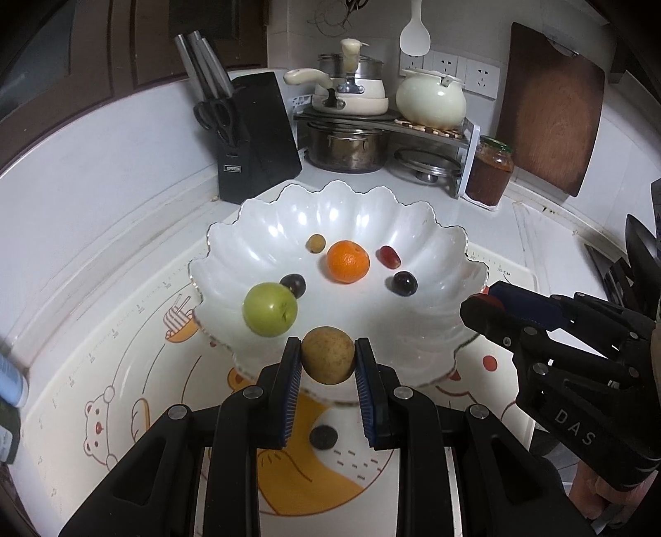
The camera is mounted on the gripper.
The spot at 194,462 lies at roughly 5.5 centimetres from the camera.
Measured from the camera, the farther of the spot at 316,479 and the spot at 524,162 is the spot at 524,162.
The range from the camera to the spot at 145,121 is 26.2 centimetres.
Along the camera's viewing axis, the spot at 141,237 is 33.9 centimetres out.
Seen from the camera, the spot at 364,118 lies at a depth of 44.6 centimetres.
